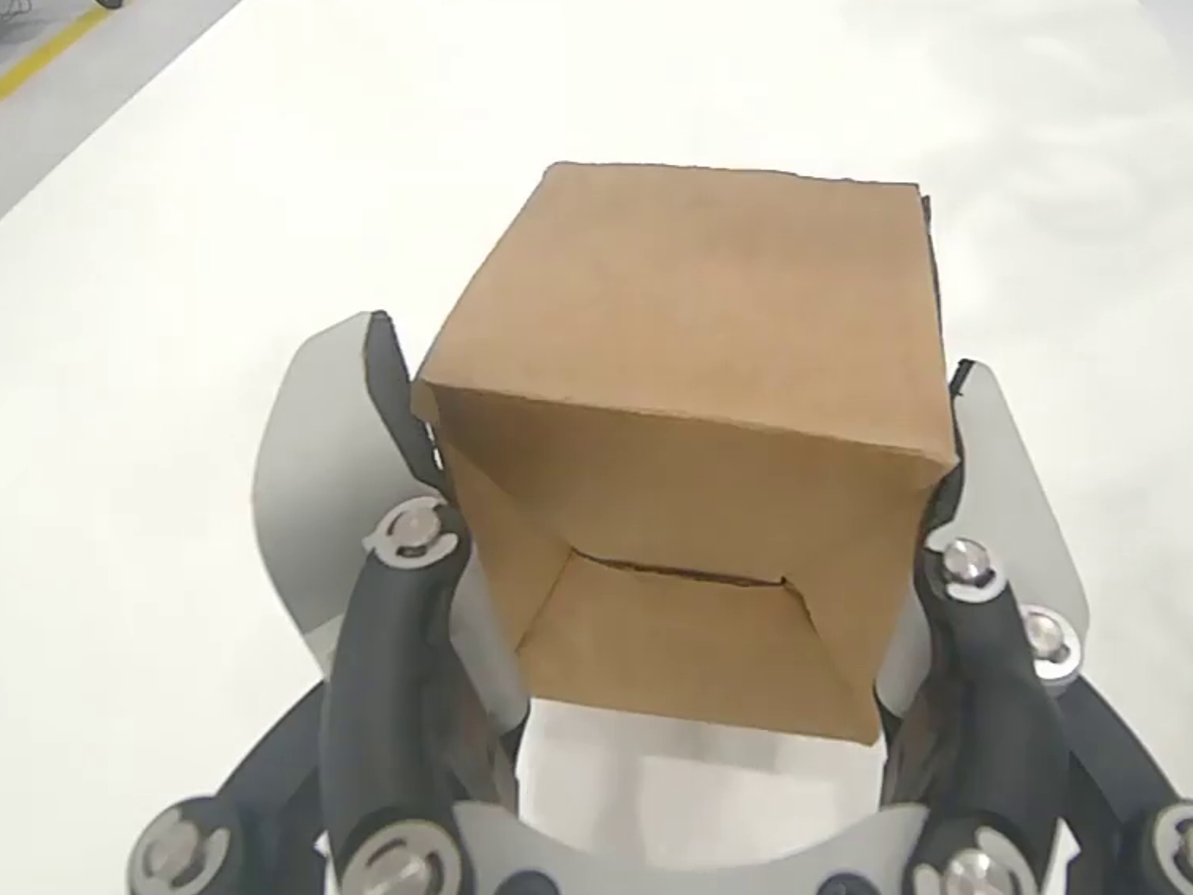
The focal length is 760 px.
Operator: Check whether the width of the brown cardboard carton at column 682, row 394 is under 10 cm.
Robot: yes
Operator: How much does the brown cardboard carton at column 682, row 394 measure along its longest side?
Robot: Estimated 10.6 cm.
